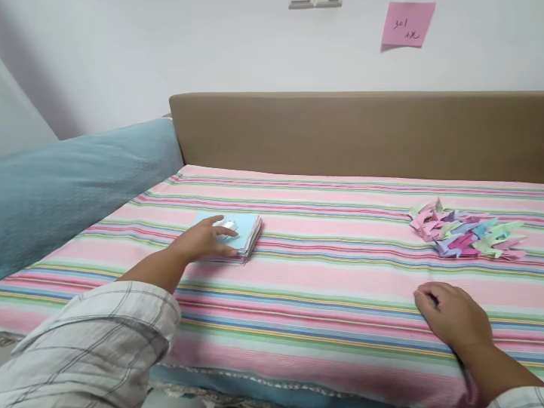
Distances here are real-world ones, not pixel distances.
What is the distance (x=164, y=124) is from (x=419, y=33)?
3.244ft

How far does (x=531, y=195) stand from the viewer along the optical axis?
627 mm

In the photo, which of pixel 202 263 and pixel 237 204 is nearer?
pixel 202 263

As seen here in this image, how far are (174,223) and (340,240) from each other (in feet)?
1.361

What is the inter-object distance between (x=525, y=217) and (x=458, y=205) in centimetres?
15.3

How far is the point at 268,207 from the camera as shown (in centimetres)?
70.7

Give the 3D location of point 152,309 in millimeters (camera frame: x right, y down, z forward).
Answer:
(-122, 145, 289)

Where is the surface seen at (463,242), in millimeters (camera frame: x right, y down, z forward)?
(381, 101, 447)

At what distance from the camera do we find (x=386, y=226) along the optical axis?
1.888 feet

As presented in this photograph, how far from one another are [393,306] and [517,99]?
91.8 centimetres

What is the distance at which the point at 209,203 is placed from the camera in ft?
2.455

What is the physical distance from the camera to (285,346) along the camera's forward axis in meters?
0.370

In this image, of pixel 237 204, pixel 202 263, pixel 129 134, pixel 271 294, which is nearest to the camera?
pixel 271 294

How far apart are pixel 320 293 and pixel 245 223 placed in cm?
23.6

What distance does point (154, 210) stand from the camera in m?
0.720

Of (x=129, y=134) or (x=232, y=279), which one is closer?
(x=232, y=279)

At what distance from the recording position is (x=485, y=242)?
1.456ft

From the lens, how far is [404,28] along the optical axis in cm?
65.1

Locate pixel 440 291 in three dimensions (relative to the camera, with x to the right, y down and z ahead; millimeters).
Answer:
(266, 182, 367)

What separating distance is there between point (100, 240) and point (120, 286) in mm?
376

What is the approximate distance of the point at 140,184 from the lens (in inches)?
31.93

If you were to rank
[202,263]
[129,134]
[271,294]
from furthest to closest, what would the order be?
[129,134], [202,263], [271,294]
